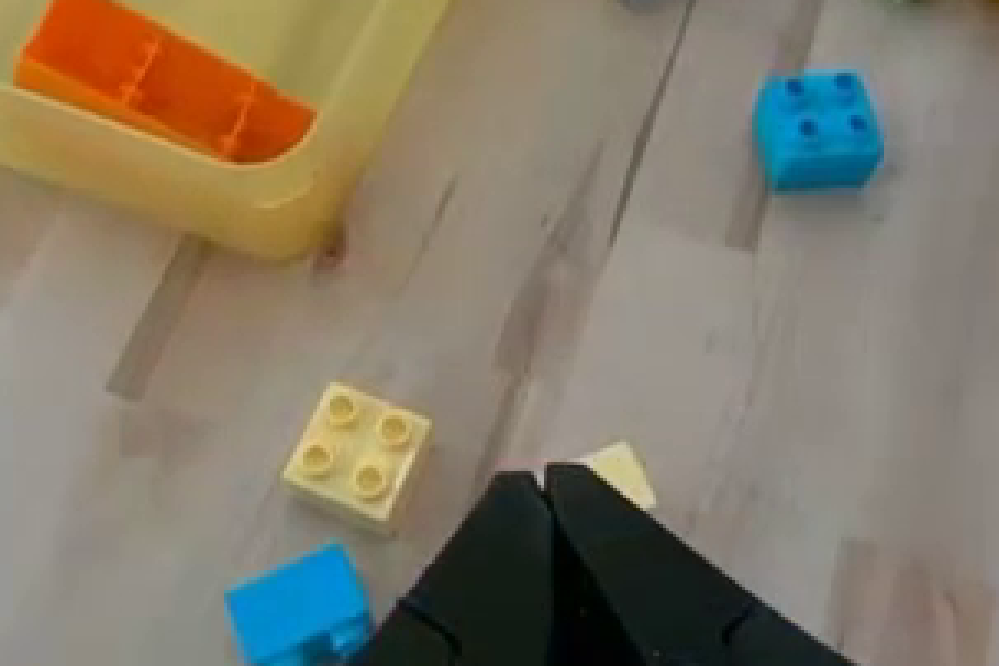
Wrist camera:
In the picture, is the orange block @ (110, 64) further left or further right than the small yellow block @ (351, 466)? left
Someone wants to drag the blue block @ (298, 608) to the orange block @ (110, 64). Do they drag it right or left in the picture? left
Is the small yellow block @ (351, 466) too wide for gripper fingers that max out at 8 cm? no
Compared to the orange block @ (110, 64), which way vertically is the small yellow block @ (351, 466) in the image, down or up? down
On screen, must the blue block @ (298, 608) move down or up to reach the orange block @ (110, 64)? up
